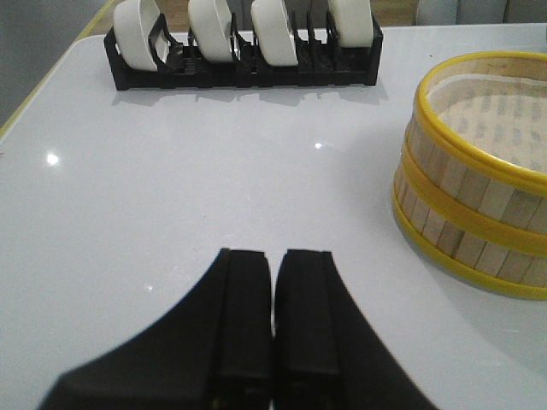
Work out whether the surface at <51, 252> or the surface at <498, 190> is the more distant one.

the surface at <51, 252>

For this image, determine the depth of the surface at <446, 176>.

34.7cm

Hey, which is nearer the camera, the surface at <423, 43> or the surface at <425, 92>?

the surface at <425, 92>

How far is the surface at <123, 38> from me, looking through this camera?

61.7cm

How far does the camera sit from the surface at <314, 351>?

7.9cm

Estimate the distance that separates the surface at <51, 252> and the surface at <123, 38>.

34.6cm

